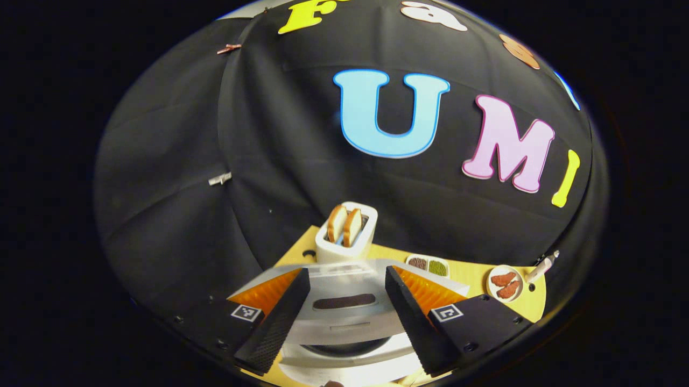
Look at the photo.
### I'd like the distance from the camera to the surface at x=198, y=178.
roughly 0.510 m

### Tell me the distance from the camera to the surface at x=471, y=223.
roughly 0.492 m

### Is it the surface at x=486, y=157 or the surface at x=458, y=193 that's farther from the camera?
the surface at x=458, y=193

